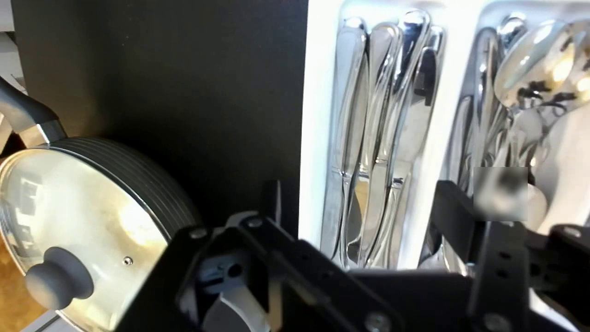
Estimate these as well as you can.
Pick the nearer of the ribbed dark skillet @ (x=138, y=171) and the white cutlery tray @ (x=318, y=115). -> white cutlery tray
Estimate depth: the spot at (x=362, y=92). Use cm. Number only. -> 26.6
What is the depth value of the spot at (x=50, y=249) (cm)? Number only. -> 34.9
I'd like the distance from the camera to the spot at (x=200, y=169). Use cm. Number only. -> 36.6
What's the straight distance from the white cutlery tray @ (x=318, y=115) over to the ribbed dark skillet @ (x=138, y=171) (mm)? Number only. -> 193
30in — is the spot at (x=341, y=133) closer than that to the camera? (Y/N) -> Y
